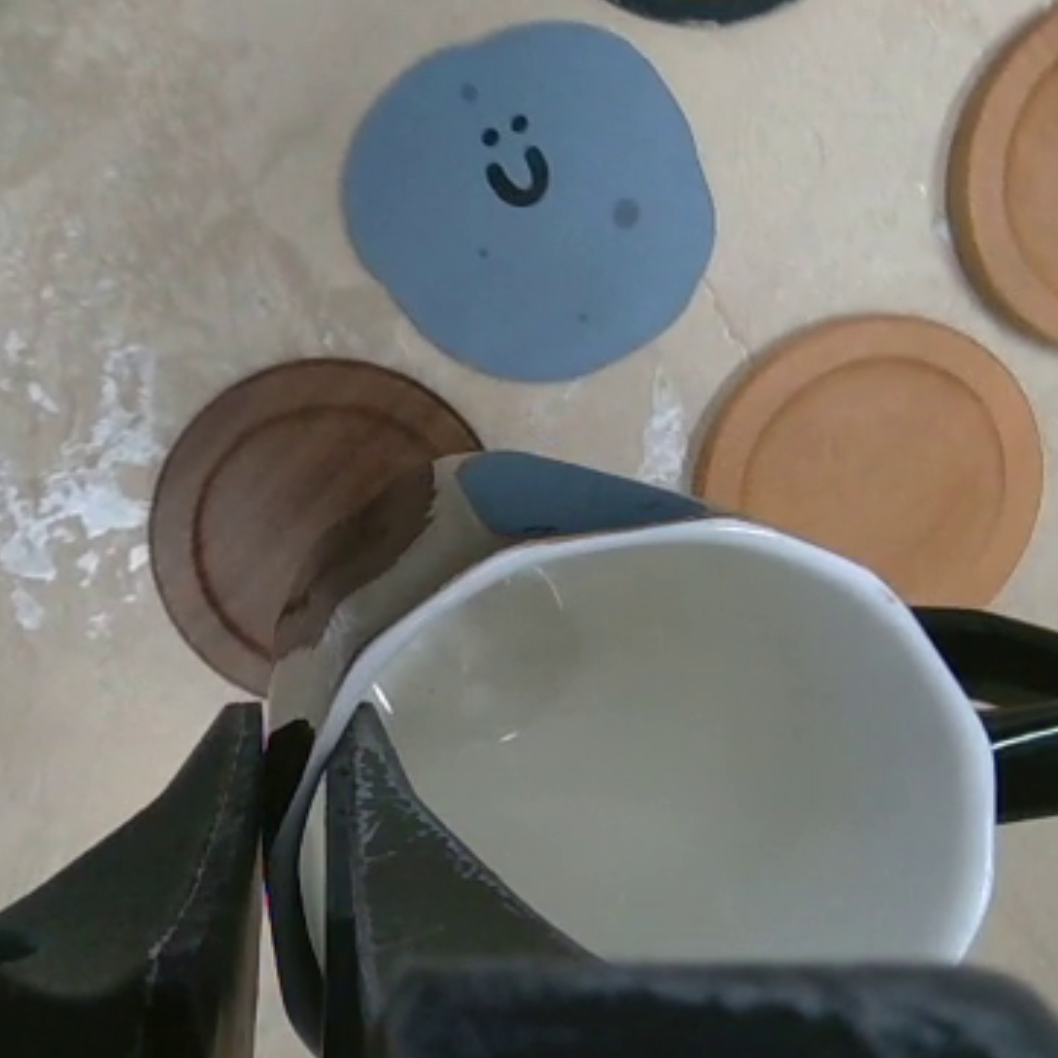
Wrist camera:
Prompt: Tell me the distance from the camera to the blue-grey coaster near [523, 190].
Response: I'd say 274 millimetres.

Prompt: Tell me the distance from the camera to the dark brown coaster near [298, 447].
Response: I'd say 281 millimetres.

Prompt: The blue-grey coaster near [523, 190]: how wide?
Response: Something like 84 millimetres.

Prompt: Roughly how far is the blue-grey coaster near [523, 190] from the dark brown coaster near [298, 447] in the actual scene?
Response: About 83 millimetres apart.

